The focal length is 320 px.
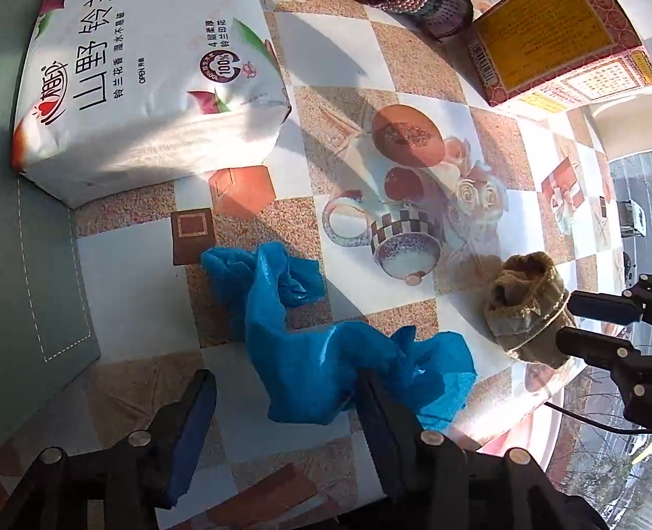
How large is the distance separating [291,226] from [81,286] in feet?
0.337

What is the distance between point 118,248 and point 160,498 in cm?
11.0

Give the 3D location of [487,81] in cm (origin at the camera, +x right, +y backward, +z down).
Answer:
(13.1, -19.5, -14.6)

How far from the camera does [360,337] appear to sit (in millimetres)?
120

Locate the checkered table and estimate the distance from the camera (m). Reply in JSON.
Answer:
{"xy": [395, 64], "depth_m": 0.174}

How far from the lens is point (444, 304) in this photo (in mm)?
178

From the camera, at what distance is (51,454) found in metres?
0.050

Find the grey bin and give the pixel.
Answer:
(4, 265)

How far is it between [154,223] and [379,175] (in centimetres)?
11.6

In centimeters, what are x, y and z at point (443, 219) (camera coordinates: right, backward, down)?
(7.0, -18.0, -2.8)

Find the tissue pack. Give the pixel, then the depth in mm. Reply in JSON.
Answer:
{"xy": [149, 64], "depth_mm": 69}

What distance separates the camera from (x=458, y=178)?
186 mm

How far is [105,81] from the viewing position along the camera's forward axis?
0.212 feet

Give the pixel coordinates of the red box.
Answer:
(560, 33)

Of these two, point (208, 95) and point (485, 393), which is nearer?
point (208, 95)

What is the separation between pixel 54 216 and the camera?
0.090 m

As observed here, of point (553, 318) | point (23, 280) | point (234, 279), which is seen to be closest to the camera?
point (23, 280)

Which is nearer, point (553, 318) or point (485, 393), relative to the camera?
point (553, 318)

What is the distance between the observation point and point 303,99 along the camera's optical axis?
152 mm

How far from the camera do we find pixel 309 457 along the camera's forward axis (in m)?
0.142

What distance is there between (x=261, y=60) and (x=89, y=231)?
4.22 inches
